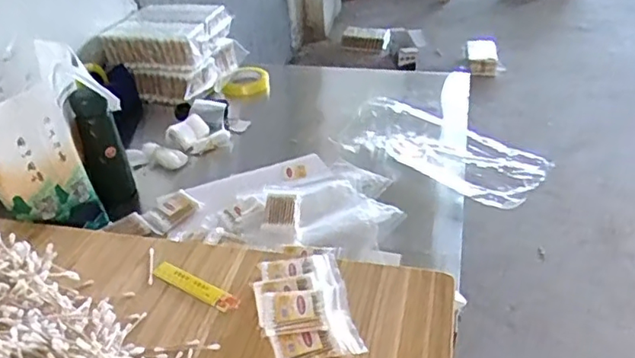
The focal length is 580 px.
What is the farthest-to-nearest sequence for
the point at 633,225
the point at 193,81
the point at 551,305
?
the point at 633,225
the point at 551,305
the point at 193,81

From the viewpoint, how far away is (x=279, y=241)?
3.044ft

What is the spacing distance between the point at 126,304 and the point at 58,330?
0.167 meters

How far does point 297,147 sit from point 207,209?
326mm

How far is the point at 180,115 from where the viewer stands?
1.293 metres

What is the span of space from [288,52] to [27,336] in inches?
93.92

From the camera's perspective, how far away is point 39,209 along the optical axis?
3.022 ft

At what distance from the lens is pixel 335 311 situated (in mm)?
717

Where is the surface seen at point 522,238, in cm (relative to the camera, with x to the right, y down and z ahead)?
(60.0, 17.5, 169.4)

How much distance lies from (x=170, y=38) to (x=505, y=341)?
106.2 cm

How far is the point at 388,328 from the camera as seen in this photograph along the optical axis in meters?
0.712

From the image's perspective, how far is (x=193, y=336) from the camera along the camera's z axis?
728 mm

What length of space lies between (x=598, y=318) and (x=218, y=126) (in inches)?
41.06

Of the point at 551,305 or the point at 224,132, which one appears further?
the point at 551,305

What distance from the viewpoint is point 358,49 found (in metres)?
2.718

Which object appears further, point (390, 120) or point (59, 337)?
point (390, 120)

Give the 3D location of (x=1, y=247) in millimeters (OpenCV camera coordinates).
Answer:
(-380, 83, 695)

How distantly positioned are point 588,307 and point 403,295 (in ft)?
3.074

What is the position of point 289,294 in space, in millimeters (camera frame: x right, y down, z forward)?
(-35, 143, 720)

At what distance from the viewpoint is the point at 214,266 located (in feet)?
2.759

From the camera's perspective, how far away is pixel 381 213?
96.9 centimetres

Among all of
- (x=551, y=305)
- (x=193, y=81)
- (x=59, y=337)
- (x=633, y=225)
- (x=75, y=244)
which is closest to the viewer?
(x=59, y=337)

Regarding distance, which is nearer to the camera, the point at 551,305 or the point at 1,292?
the point at 1,292
